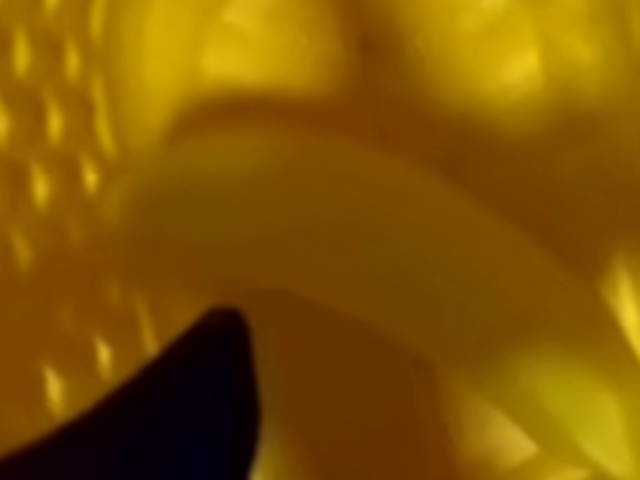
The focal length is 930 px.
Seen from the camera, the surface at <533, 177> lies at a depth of 24.2 centimetres.
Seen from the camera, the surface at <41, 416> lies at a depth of 18.4 centimetres.
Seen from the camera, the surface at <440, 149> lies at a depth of 24.2 centimetres.
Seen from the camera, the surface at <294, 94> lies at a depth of 24.1 centimetres.
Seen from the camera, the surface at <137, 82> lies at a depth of 23.6 centimetres.
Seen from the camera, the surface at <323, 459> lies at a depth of 25.7 centimetres.
